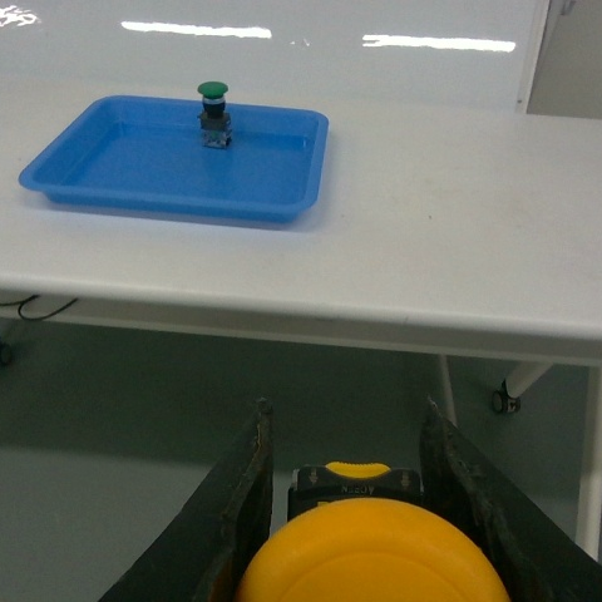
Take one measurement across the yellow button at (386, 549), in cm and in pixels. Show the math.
Real size ≈ 3.1 cm
Opposite edges: (260, 549), (480, 549)
Apparent size = 480 - 260 = 220 px
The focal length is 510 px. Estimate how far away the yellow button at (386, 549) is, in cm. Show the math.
Depth = focal length * real size / apparent size = 510 * 3.1 / 220 = 7.2 cm
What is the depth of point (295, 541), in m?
0.07
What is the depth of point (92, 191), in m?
0.54
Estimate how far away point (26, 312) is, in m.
0.69
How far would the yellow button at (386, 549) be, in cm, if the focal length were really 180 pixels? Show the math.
Depth = focal length * real size / apparent size = 180 * 3.1 / 220 = 2.5 cm
